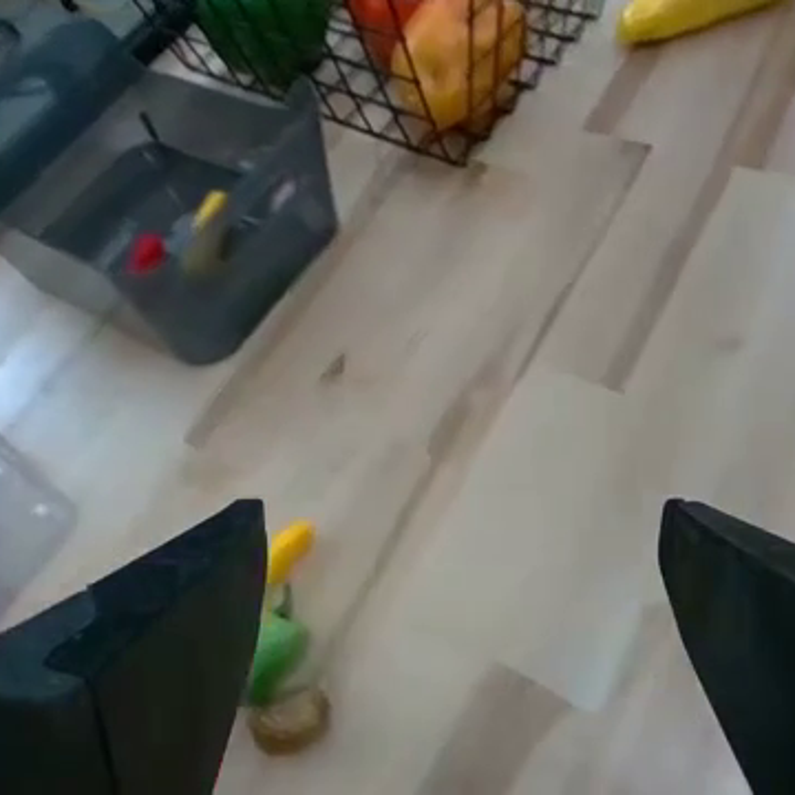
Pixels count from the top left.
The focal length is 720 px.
### How far is the red tomato at (383, 36) from the fingertips, broken down into sideways, up-down and forward-back, in centimetres?
2.3 to the left, then 11.7 up, then 38.0 forward

